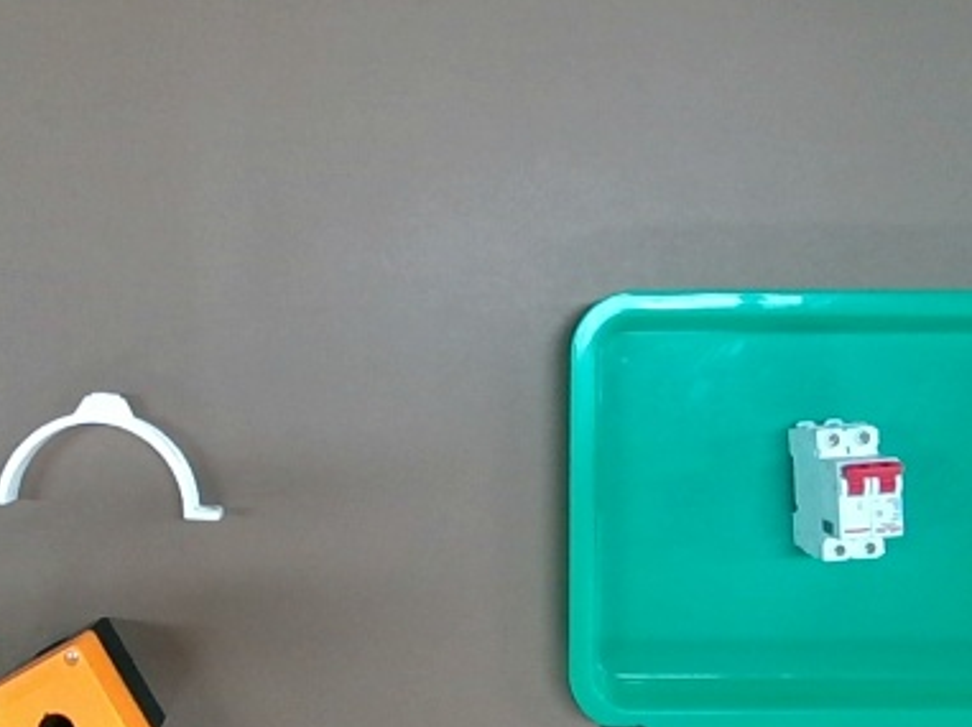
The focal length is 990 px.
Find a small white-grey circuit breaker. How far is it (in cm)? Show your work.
Position in the image: (845, 485)
Edge pixels: (843, 421), (851, 556)
Apparent size = √((851 − 843)² + (556 − 421)²) = 135 px
Real size ≈ 7.7 cm
Distance = focal length × real size ÷ apparent size = 990 × 7.7 ÷ 135 = 56.5 cm
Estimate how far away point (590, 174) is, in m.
0.60
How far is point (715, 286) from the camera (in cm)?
60.7
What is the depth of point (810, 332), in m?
0.60
